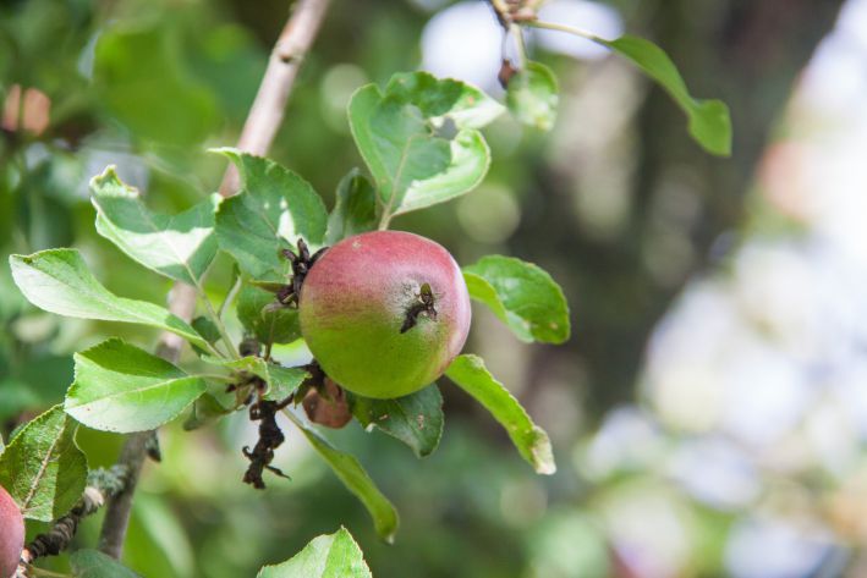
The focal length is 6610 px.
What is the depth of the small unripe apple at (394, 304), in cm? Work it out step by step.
Edges: (298, 314), (471, 314)
Physical size ≈ 4.3 cm
Size in the image = 471 − 298 = 173 px
Depth = focal length × physical size / size in the image = 6610 × 4.3 / 173 = 164.3 cm
